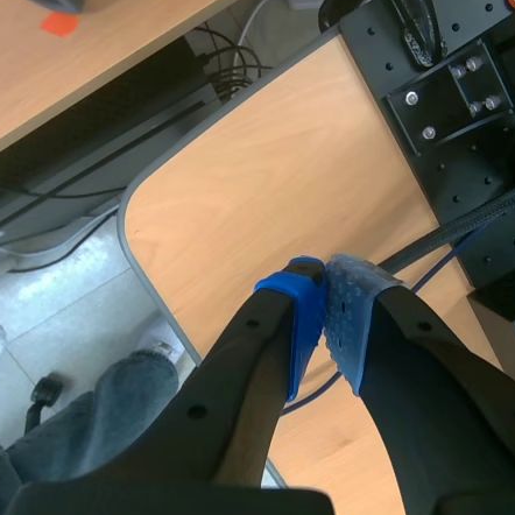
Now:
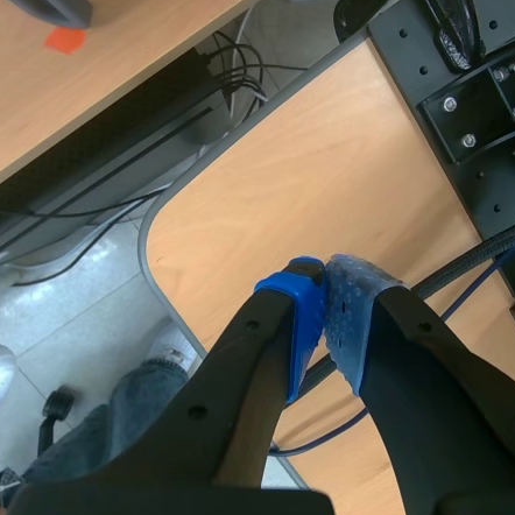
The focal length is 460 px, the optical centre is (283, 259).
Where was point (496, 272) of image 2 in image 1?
[455, 259]
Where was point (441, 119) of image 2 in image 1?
[403, 112]
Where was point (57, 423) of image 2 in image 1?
[45, 409]
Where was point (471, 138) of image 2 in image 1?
[431, 130]
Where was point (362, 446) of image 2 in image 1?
[324, 422]
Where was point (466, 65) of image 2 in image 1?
[428, 63]
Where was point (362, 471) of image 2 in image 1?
[322, 446]
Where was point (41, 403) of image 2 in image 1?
[30, 389]
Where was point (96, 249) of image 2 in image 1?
[92, 240]
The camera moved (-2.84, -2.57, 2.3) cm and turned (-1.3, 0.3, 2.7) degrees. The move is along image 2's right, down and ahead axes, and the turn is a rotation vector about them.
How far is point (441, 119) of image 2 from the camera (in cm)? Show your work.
Same point in image 1: (403, 112)
Lens distortion: small
Corrected for the turn = (403, 112) rotated by (1.3, -0.3, -2.7) degrees = (394, 95)
Disparity in x = 394 - 441 = -47 px
Pixels from centre = 394 - 283 = 111 px
Depth = (focal length × move right - pixels from centre × move ahead) / disparity = (460 × (-2.84) - 111 × 2.3) / (-47) = (-1306.4 - 255.3) / (-47) = -1561.7 / (-47) = 33.2 cm
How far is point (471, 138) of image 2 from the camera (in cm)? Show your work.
Same point in image 1: (431, 130)
Lens distortion: small
Corrected for the turn = (431, 130) rotated by (1.3, -0.3, -2.7) degrees = (423, 112)
Disparity in x = 423 - 471 = -48 px
Pixels from centre = 423 - 283 = 140 px
Depth = (focal length × move right - pixels from centre × move ahead) / disparity = (460 × (-2.84) - 140 × 2.3) / (-48) = (-1306.4 - 322) / (-48) = -1628.4 / (-48) = 33.9 cm
